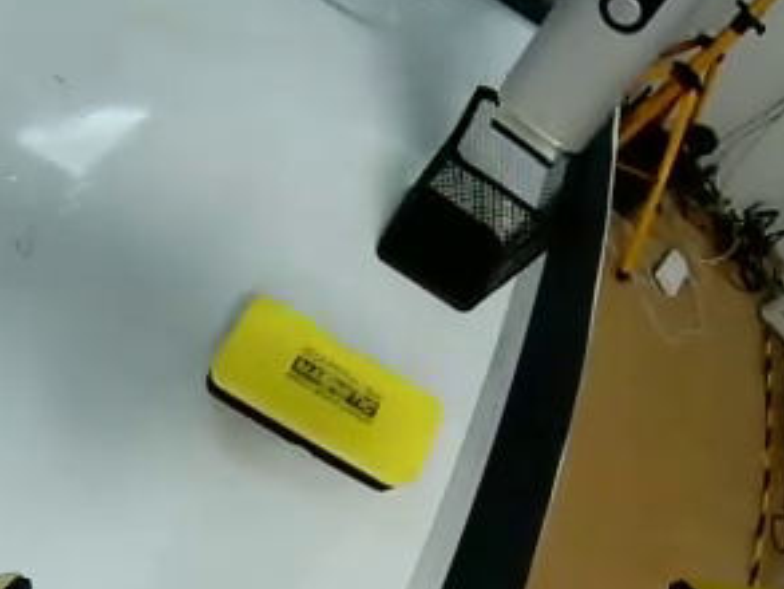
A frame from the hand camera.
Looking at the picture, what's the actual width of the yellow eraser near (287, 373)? 5.2 cm
